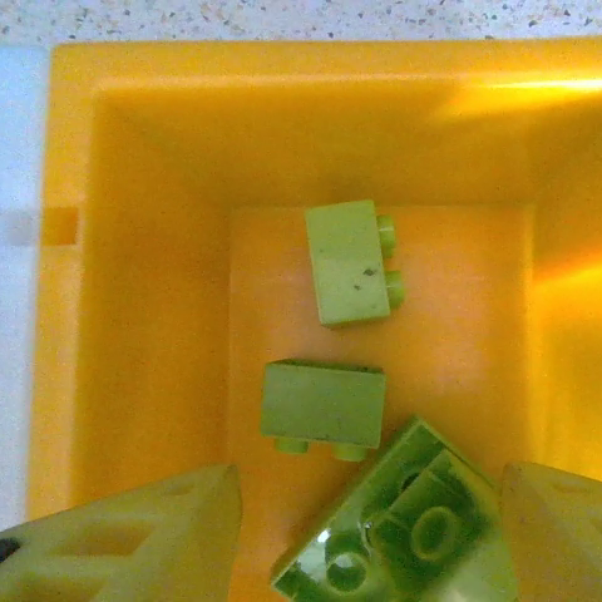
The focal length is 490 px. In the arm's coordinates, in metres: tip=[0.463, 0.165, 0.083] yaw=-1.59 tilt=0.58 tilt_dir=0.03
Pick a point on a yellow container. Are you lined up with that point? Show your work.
Yellow container: at (543, 176)
Spot straight below the gripper: (374, 454)
Error right in the picture ≈ 0.046 m
Error up in the picture ≈ 0.073 m
Picture right, in the arm's axes = (cos(yaw), sin(yaw)) = (cos(-1.59), sin(-1.59)) = (-0.019, -1.000)
Picture up, in the arm's axes = (-sin(yaw), cos(yaw)) = (1.000, -0.019)
Move = error right × picture right + error up × picture up = 0.046 × (-0.019, -1.000) + 0.073 × (1.000, -0.019) = (0.072, -0.047) m
Target = tip + move = (0.463, 0.165) + (0.072, -0.047) = (0.535, 0.118) m
Length of the move = √(0.072² + (-0.047)²) = 0.086 m
Lined up (within 0.02 m)? 0.086 ≥ 0.02, so no
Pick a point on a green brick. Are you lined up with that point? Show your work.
Green brick: at (351, 241)
Spot straight below the gripper: (374, 454)
Error right in the picture ≈ -0.005 m
Error up in the picture ≈ 0.056 m
Picture right, in the arm's axes = (cos(yaw), sin(yaw)) = (cos(-1.59), sin(-1.59)) = (-0.019, -1.000)
Picture up, in the arm's axes = (-sin(yaw), cos(yaw)) = (1.000, -0.019)
Move = error right × picture right + error up × picture up = -0.005 × (-0.019, -1.000) + 0.056 × (1.000, -0.019) = (0.056, 0.004) m
Target = tip + move = (0.463, 0.165) + (0.056, 0.004) = (0.519, 0.169) m
Length of the move = √(0.056² + 0.004²) = 0.056 m
Lined up (within 0.02 m)? 0.056 ≥ 0.02, so no
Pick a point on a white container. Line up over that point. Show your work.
White container: at (3, 80)
Spot straight below the gripper: (374, 454)
Error right in the picture ≈ -0.067 m
Error up in the picture ≈ 0.077 m
Picture right, in the arm's axes = (cos(yaw), sin(yaw)) = (cos(-1.59), sin(-1.59)) = (-0.019, -1.000)
Picture up, in the arm's axes = (-sin(yaw), cos(yaw)) = (1.000, -0.019)
Move = error right × picture right + error up × picture up = -0.067 × (-0.019, -1.000) + 0.077 × (1.000, -0.019) = (0.078, 0.066) m
Target = tip + move = (0.463, 0.165) + (0.078, 0.066) = (0.541, 0.231) m
Length of the move = √(0.078² + 0.066²) = 0.102 m
Lined up to begin with (within 0.02 m)? 0.102 ≥ 0.02, so no
